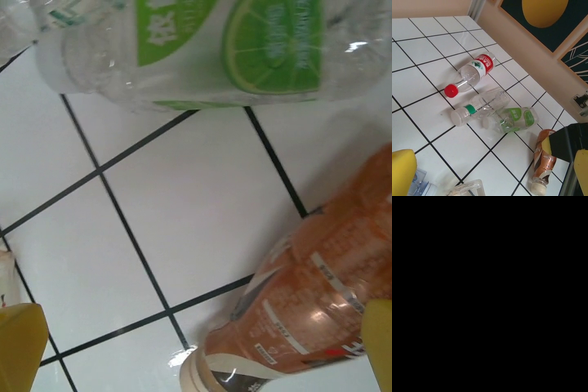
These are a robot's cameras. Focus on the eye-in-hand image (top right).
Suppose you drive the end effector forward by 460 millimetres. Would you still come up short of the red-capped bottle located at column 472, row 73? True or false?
false
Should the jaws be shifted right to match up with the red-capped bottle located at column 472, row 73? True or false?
false
